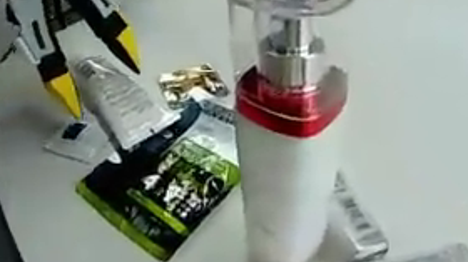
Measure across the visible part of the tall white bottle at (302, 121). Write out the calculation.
True span ≈ 3.9 cm
Edges: (238, 116), (339, 124)
Span in the image = √((339 − 238)² + (124 − 116)²) = 101 px
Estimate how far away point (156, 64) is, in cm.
39.8
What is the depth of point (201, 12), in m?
0.516
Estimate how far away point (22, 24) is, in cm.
22.8
